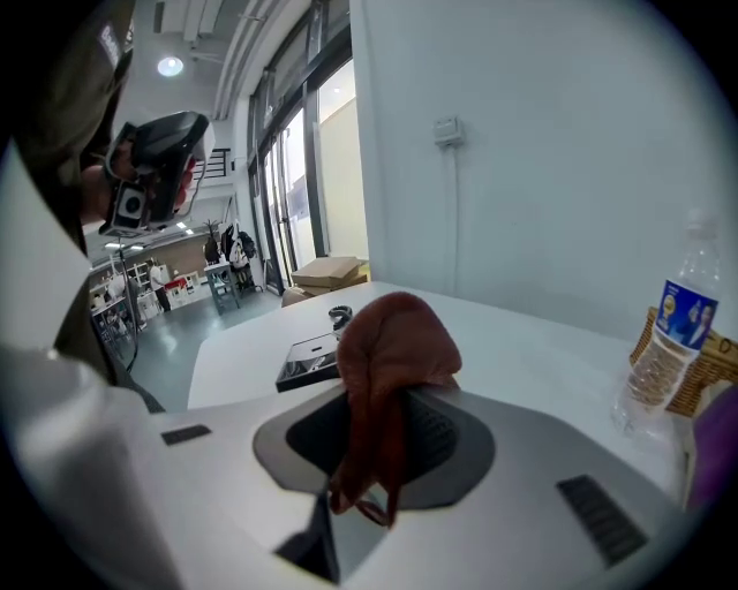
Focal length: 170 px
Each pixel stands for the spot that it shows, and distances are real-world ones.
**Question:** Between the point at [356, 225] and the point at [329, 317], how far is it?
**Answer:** 986 millimetres.

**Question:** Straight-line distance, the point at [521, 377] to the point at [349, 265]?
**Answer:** 635 millimetres.

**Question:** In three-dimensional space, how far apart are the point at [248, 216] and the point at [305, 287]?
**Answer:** 3630 millimetres.

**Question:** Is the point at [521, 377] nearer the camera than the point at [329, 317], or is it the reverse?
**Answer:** The point at [521, 377].

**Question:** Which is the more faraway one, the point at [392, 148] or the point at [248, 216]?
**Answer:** The point at [248, 216].

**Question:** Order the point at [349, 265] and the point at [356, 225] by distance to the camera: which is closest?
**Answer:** The point at [349, 265].

